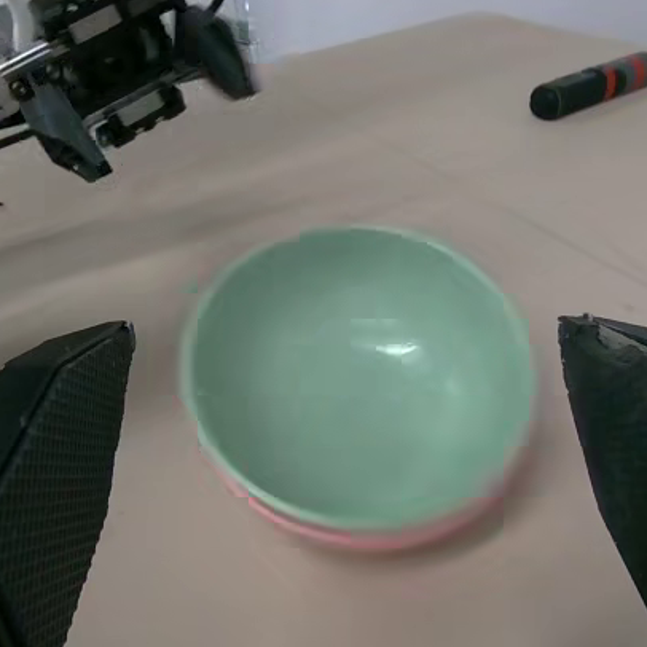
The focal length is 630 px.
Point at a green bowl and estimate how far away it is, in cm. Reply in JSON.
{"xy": [357, 383], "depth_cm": 29.5}
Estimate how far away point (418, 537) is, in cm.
23.7
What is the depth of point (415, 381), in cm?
29.1
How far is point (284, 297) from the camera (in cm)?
29.5
